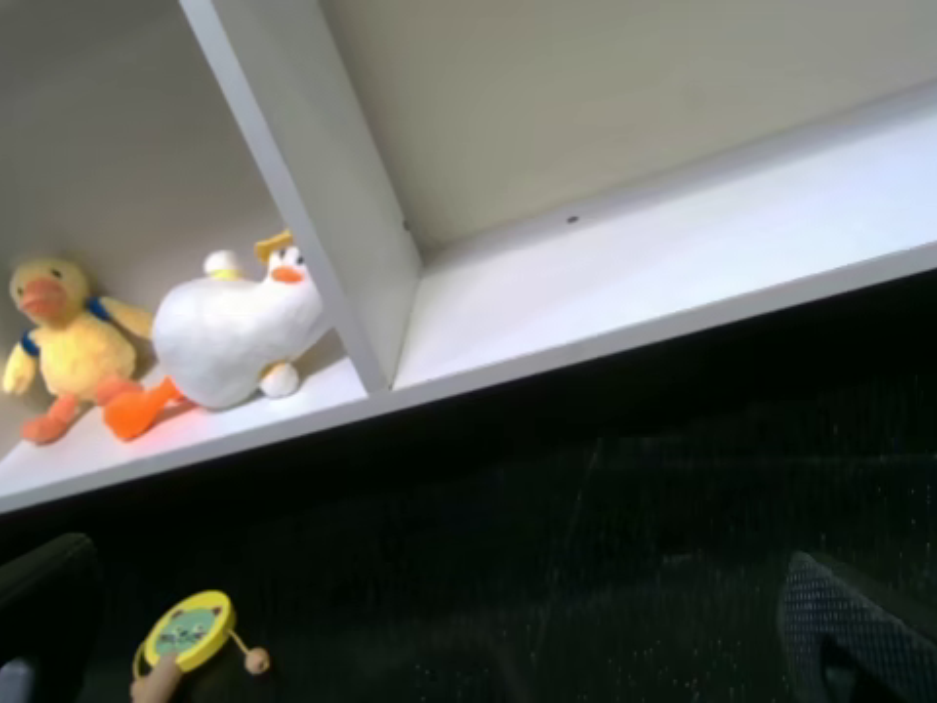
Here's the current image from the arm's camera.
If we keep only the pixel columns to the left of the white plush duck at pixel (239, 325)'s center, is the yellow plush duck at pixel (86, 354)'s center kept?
yes
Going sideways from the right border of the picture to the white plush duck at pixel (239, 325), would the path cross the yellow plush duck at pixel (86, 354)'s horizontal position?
no
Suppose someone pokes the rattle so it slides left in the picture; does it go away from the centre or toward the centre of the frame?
away from the centre
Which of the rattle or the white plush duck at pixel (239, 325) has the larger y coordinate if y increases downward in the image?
the rattle
